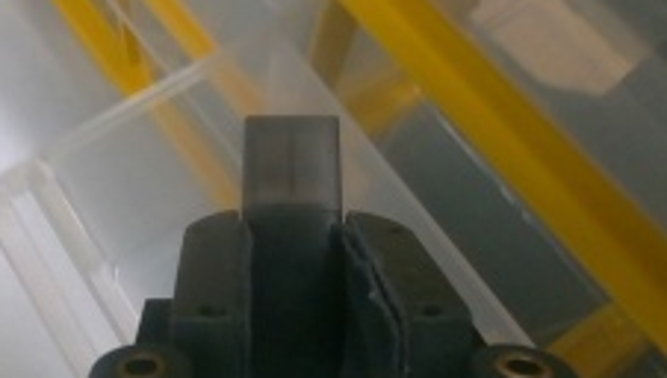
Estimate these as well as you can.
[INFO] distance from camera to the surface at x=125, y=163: 0.342 m
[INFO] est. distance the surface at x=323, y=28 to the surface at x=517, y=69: 0.053 m
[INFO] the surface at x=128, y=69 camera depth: 0.339 m
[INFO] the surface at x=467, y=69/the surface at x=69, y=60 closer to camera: the surface at x=467, y=69
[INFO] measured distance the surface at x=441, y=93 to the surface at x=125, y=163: 0.244 m
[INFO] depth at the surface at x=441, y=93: 0.140 m
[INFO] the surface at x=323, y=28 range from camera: 0.167 m
